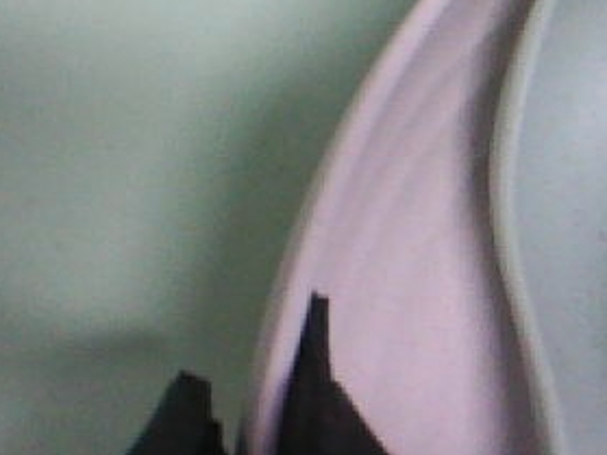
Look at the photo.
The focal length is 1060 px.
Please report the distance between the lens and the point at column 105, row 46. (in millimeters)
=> 143mm.
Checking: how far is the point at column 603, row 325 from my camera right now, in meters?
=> 0.169m.
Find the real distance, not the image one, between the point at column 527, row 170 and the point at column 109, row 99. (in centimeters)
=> 6.2cm.
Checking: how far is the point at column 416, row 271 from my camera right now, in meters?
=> 0.155m.
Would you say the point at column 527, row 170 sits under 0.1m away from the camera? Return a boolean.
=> False
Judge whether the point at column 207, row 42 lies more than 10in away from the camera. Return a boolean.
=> False
